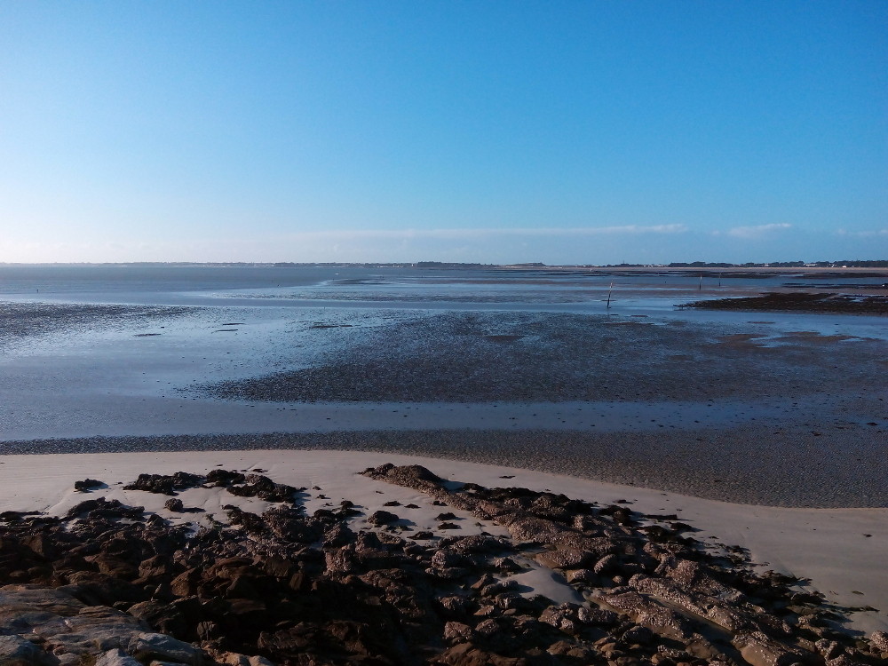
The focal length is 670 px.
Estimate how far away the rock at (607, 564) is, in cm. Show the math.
Edges: (593, 565), (618, 565)
Physical size ≈ 21.1 cm
Apparent size = 618 − 593 = 25 px
Distance from the camera = focal length × physical size ÷ apparent size = 670 × 21.1 ÷ 25 = 565.5 cm
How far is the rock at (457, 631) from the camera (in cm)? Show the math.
Edges: (443, 632), (473, 632)
Physical size ≈ 20.6 cm
Apparent size = 473 − 443 = 30 px
Distance from the camera = focal length × physical size ÷ apparent size = 670 × 20.6 ÷ 30 = 460.1 cm
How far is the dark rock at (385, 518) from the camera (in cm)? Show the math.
Edges: (367, 519), (400, 519)
Physical size ≈ 33.4 cm
Apparent size = 400 − 367 = 33 px
Distance from the camera = focal length × physical size ÷ apparent size = 670 × 33.4 ÷ 33 = 678.1 cm
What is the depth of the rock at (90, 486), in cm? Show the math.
Edges: (74, 489), (104, 483)
Physical size ≈ 36.6 cm
Apparent size = √((104 − 74)² + (489 − 483)²) = 31 px
Distance from the camera = focal length × physical size ÷ apparent size = 670 × 36.6 ÷ 31 = 791.0 cm
